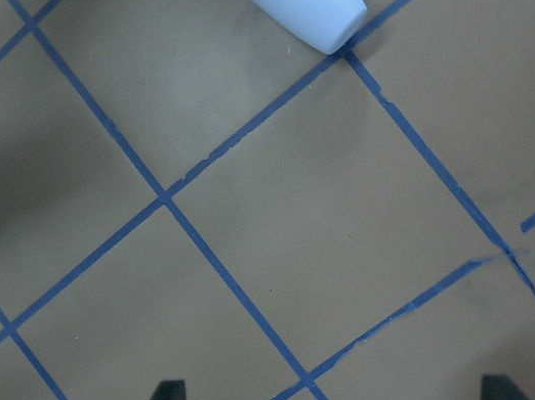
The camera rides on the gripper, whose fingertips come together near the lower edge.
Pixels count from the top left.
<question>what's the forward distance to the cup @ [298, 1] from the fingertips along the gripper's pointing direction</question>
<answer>Around 267 mm to go.</answer>
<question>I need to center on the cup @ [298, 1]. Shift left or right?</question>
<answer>Left, I think.</answer>
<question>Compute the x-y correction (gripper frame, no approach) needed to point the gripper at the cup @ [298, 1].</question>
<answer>Move 11 mm to the left and 215 mm up.</answer>
